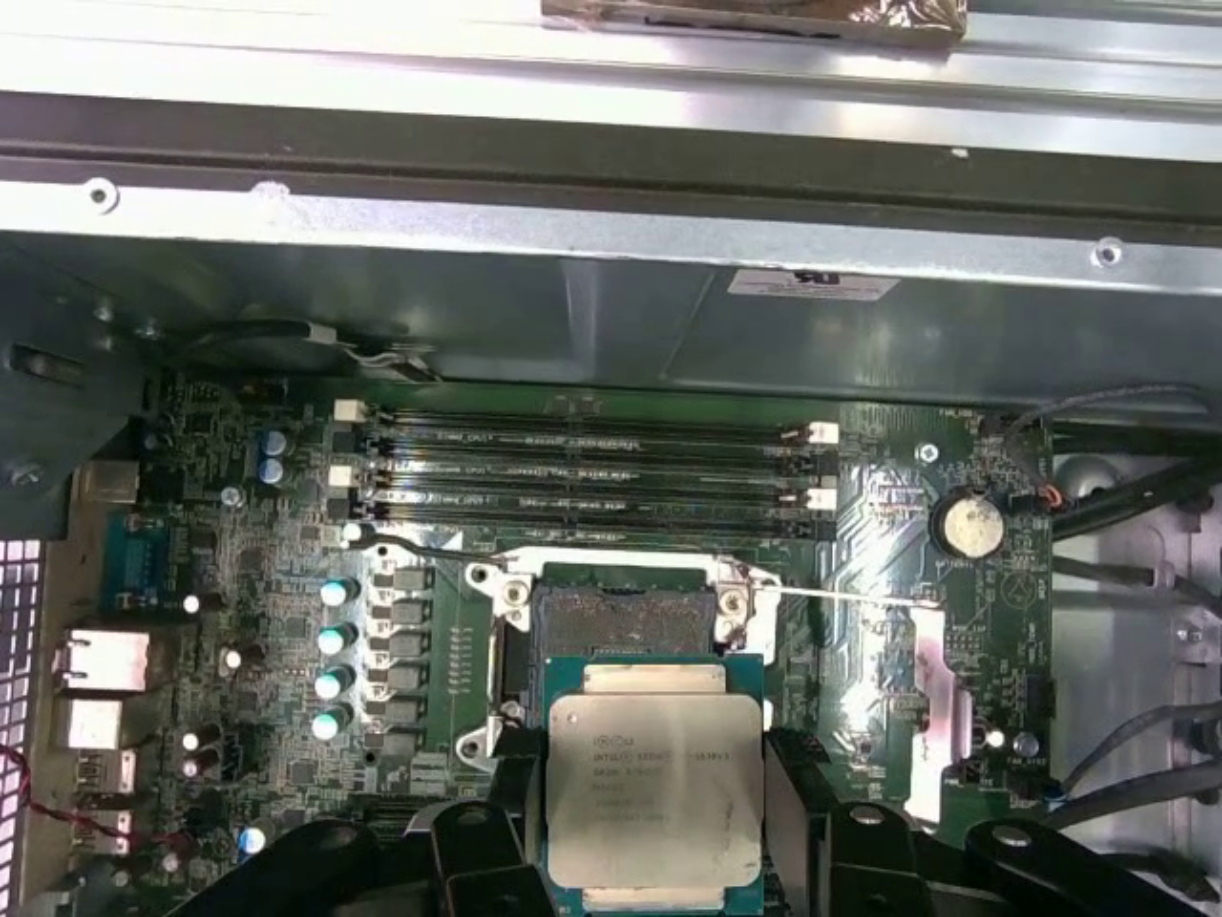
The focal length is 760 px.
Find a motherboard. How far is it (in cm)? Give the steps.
Position in the image: (358, 574)
Edges: (68, 647), (1049, 621)
Apparent span = sqrt((1049 - 68)^2 + (647 - 621)^2) = 981 px
Physical span: about 30.5 cm
Depth = focal length * physical span / apparent span = 760 * 30.5 / 981 = 23.6 cm
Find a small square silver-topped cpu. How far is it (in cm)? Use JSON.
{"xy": [655, 774], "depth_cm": 15.1}
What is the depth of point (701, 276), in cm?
14.1
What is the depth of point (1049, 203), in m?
0.103
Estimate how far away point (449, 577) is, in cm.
24.8
